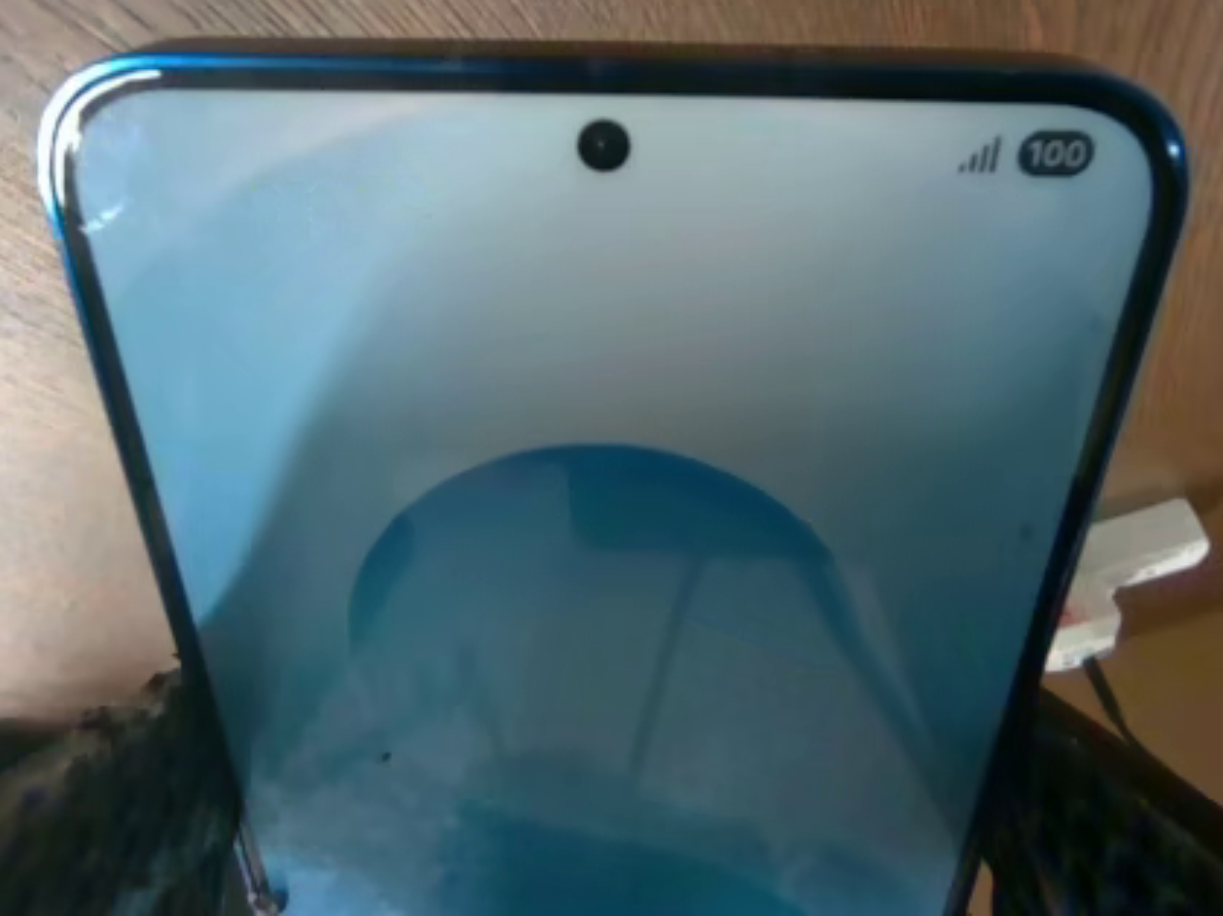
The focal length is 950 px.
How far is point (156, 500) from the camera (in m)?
0.08
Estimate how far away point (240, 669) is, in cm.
8.4
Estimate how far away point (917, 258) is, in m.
0.07
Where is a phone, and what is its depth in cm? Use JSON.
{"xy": [614, 345], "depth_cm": 6.9}
